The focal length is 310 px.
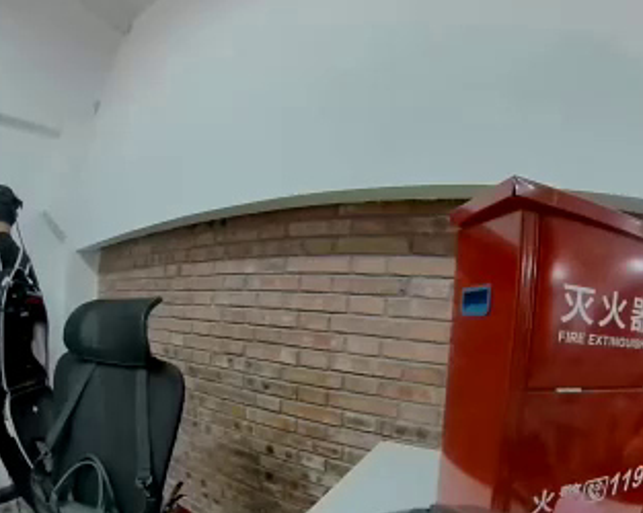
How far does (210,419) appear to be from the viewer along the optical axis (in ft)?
3.97

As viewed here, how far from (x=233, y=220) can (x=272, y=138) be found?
369 millimetres

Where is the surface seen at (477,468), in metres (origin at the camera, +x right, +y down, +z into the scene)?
(0.172, 0.245, 0.271)

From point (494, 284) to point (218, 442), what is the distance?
4.235 ft

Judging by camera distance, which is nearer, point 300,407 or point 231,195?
point 300,407

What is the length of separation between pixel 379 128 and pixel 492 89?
0.29 m

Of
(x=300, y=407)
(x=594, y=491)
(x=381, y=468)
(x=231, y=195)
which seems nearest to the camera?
(x=594, y=491)

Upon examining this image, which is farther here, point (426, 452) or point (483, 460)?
point (426, 452)

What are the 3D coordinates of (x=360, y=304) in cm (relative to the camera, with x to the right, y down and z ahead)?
(10.9, 13.7, 90.5)

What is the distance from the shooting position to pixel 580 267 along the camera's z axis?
264mm

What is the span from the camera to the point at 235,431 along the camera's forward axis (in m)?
1.12

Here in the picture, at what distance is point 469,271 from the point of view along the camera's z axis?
391 millimetres

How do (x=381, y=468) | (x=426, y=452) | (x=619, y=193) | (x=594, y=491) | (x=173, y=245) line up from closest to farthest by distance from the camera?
(x=594, y=491) < (x=619, y=193) < (x=381, y=468) < (x=426, y=452) < (x=173, y=245)

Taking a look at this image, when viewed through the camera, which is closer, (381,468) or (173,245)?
(381,468)

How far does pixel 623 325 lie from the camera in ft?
0.81

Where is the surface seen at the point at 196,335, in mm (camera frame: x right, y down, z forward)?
(-529, 300, 1303)

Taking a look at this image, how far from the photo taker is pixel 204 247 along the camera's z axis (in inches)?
52.55

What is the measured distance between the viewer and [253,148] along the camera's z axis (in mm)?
1055

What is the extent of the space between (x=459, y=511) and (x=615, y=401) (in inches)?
13.95

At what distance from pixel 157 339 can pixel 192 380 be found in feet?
1.04

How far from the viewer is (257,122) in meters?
1.07

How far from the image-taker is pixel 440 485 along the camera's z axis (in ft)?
1.23

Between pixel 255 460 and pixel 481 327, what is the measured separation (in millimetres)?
1095
